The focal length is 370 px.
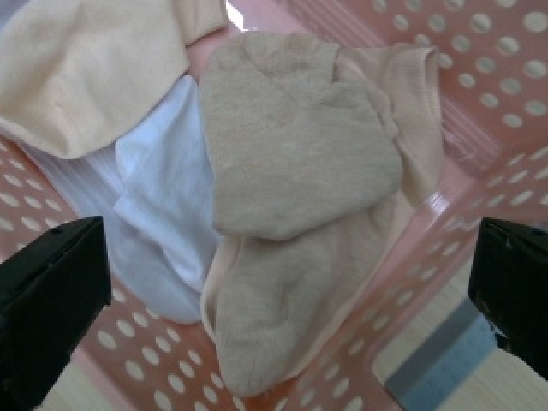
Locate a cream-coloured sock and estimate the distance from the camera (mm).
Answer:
(77, 72), 189 mm

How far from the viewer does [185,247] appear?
17.5cm

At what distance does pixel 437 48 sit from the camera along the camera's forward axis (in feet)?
0.613

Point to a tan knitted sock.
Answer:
[297, 154]

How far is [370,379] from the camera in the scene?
13.7 centimetres

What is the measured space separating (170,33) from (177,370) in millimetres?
169

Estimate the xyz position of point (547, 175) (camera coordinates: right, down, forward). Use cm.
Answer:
(10.8, -1.2, 15.2)

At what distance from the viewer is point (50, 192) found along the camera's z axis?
0.191 metres

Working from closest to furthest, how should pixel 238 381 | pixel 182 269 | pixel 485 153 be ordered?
1. pixel 238 381
2. pixel 182 269
3. pixel 485 153

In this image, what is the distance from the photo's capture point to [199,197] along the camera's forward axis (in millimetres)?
192

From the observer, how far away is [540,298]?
71mm

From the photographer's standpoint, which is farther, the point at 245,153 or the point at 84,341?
the point at 245,153

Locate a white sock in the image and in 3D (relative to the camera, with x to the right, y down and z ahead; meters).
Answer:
(161,206), at (-0.053, 0.000, 0.174)

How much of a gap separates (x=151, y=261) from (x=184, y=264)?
1.9 cm

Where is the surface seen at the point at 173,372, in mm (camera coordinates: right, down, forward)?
(-42, 69, 152)

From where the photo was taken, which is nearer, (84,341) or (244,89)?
(84,341)

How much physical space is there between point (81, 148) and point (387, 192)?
152 mm

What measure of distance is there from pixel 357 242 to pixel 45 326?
147 millimetres

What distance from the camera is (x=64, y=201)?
197mm

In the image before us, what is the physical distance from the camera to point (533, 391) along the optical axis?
0.652 ft
